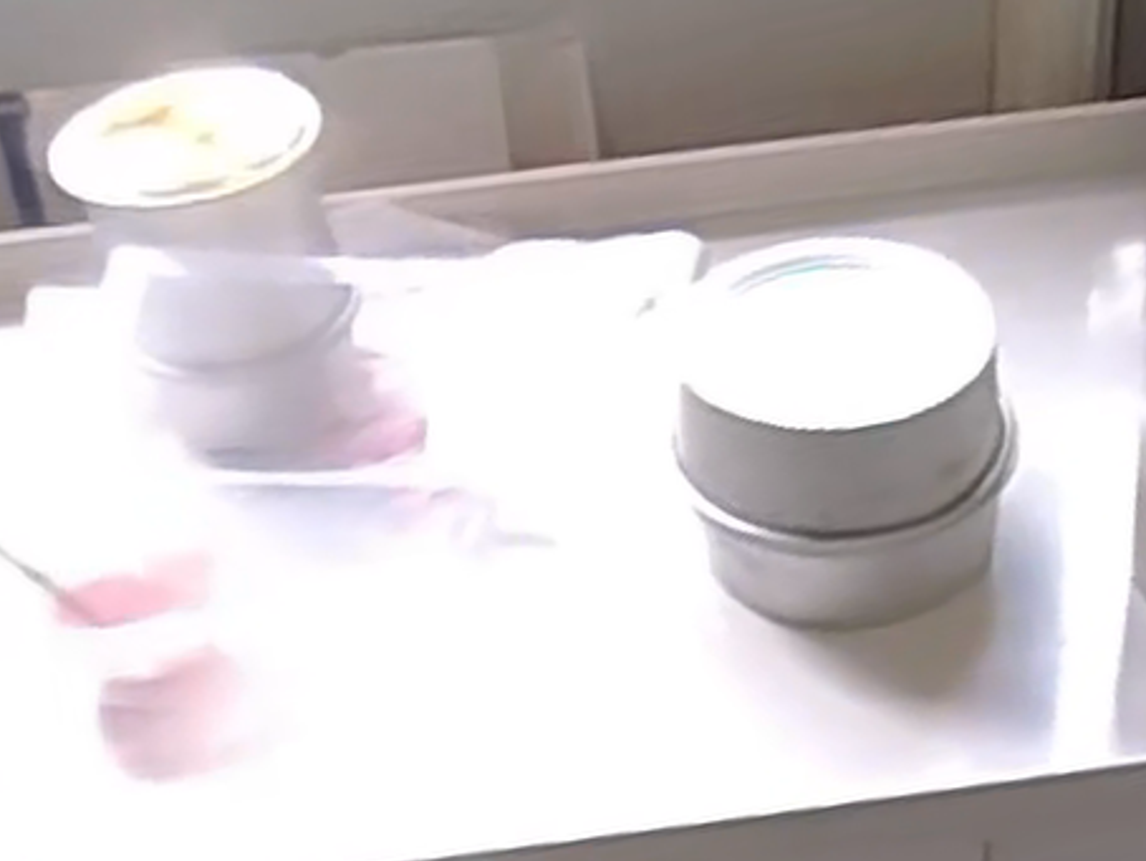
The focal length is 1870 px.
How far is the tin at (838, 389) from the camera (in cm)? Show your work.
Edges: (674, 405), (1004, 405)
Physical span ≈ 20.1 cm
Apparent span = 1004 − 674 = 330 px
Distance = focal length × physical span ÷ apparent span = 1870 × 20.1 ÷ 330 = 113.9 cm
